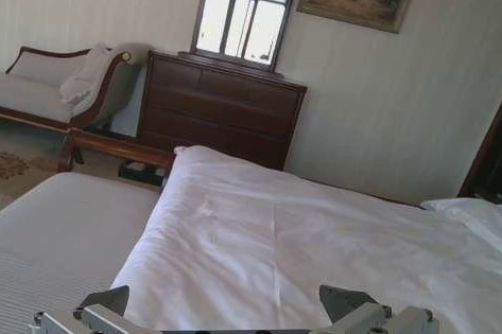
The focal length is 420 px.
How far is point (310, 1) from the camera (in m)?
3.187
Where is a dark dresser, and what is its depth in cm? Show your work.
Pixel: (237, 110)
Opposite edges: (143, 95), (296, 122)
Apparent size = sqrt((296 - 143)^2 + (122 - 95)^2) = 155 px
Physical size ≈ 114.3 cm
Distance from the camera = focal length * physical size / apparent size = 420 * 114.3 / 155 = 309.7 cm
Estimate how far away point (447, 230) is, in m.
1.472
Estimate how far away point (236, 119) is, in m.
3.096
